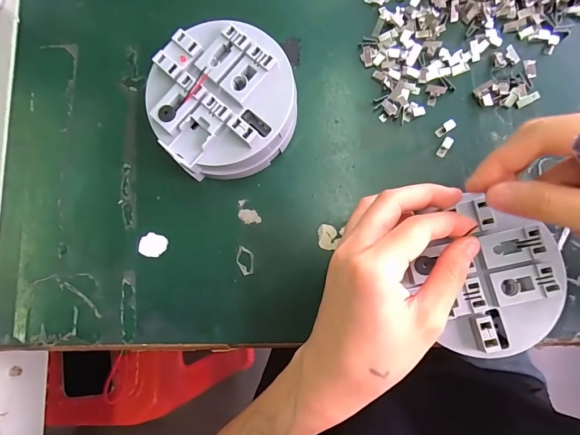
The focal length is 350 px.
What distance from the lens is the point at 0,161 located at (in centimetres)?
28.3

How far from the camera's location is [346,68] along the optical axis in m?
0.27

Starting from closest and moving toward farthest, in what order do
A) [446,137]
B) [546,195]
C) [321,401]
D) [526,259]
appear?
[546,195], [321,401], [526,259], [446,137]

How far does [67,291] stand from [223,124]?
170mm

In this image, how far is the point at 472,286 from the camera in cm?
22.2

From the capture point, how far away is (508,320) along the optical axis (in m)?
0.22

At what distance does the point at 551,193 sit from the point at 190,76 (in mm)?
223

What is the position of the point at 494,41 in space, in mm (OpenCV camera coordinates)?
(152, -131, 262)

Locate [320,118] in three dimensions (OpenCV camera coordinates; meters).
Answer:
(0.023, -0.075, 0.268)

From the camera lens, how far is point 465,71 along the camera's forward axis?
10.37 inches

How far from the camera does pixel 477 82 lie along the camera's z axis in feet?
0.86

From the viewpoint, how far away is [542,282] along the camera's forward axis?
21.7 cm

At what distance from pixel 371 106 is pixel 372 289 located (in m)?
0.15

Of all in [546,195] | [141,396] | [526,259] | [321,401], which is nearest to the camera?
[546,195]

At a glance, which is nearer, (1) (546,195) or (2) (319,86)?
(1) (546,195)

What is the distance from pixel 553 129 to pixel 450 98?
10.2 cm

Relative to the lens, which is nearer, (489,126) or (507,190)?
(507,190)

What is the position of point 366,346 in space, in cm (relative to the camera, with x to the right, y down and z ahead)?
(3.9, 6.6, 18.0)

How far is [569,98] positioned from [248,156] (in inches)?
9.19

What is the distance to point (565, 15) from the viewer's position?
0.858 ft

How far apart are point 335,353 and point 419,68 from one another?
0.21m

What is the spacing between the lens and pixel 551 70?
0.26 m

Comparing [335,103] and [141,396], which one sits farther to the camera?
[141,396]
